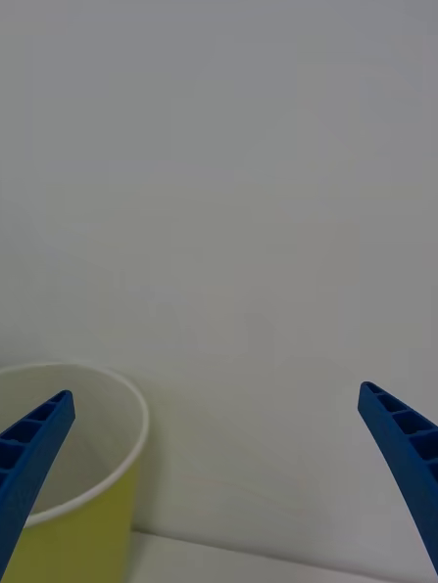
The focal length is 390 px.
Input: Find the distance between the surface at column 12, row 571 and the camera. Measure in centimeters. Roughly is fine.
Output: I'd estimate 27 centimeters.
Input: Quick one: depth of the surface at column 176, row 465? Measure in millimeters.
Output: The surface at column 176, row 465 sits about 455 millimeters away.
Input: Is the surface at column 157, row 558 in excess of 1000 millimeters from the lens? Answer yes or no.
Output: no
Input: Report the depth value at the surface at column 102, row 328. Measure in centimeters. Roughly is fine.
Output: It's roughly 41 centimeters from the lens.
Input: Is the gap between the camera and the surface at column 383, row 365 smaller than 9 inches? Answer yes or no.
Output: no
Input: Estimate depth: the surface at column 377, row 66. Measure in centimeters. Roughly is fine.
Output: I'd say 32 centimeters.
